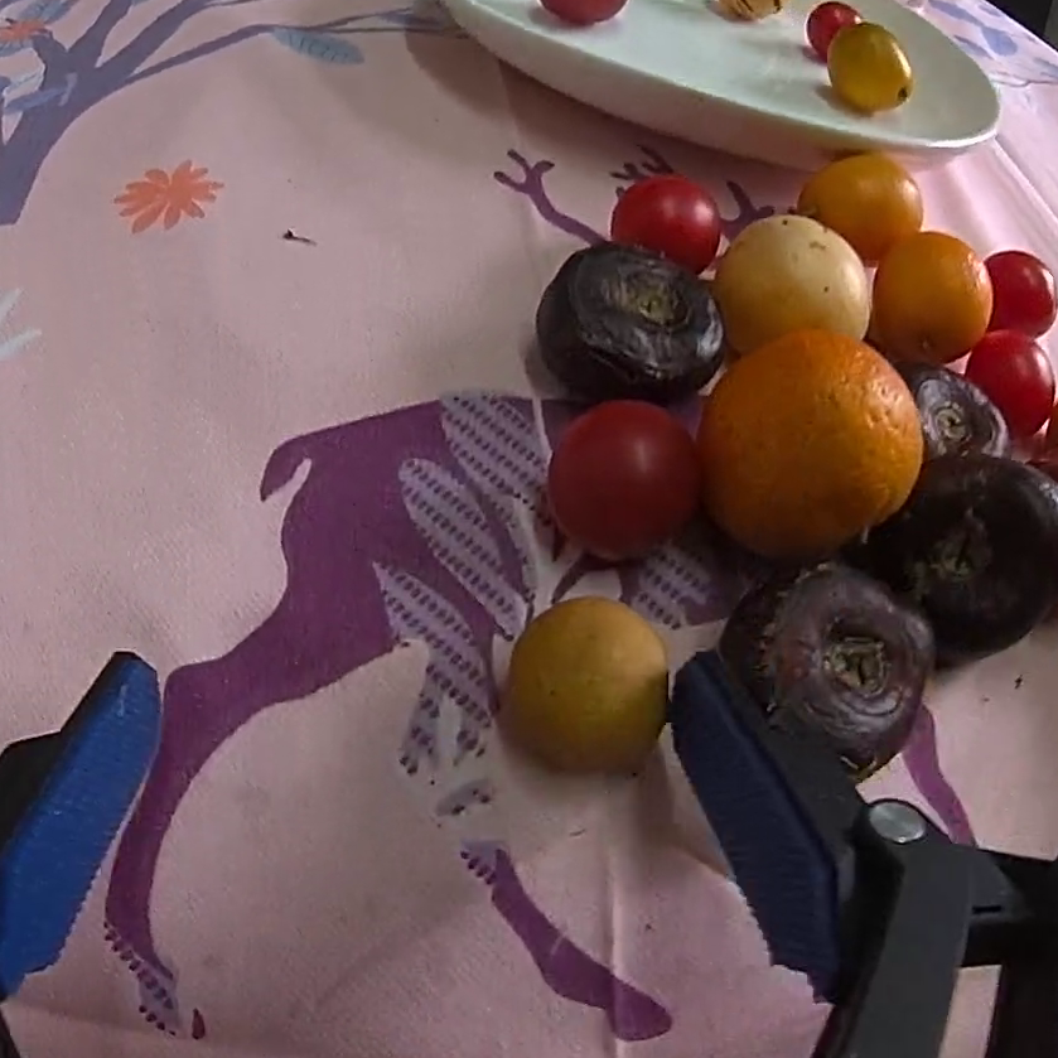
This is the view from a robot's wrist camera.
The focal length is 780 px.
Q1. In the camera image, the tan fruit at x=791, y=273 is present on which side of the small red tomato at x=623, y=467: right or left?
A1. right

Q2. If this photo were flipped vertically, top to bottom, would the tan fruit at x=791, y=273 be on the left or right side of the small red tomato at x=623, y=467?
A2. right

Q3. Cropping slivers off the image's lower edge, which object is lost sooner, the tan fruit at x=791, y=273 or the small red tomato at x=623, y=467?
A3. the small red tomato

